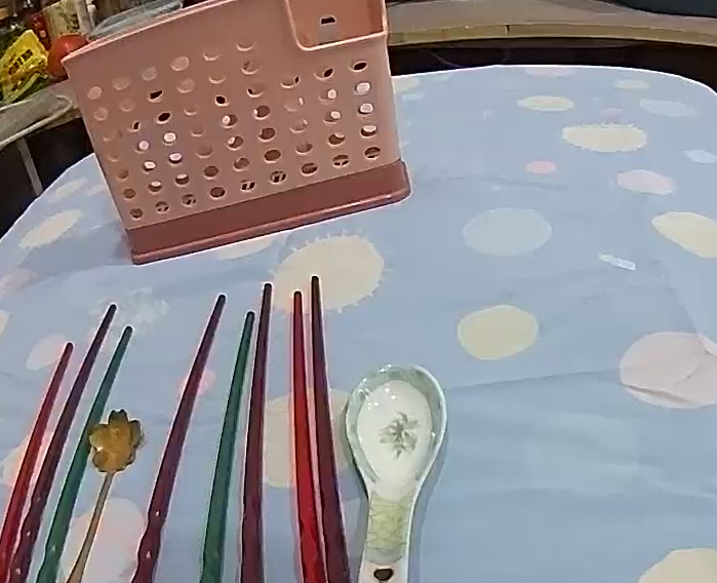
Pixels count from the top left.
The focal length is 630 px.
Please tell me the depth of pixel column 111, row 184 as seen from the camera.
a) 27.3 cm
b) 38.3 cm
b)
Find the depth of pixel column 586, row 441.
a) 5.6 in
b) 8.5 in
b)
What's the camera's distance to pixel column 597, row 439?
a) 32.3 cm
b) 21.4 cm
b)
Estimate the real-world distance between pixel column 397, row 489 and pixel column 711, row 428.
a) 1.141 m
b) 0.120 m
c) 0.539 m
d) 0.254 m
b)
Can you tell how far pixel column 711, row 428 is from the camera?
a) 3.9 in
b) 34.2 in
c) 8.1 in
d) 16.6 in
c)
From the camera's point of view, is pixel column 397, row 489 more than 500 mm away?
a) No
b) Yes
a)
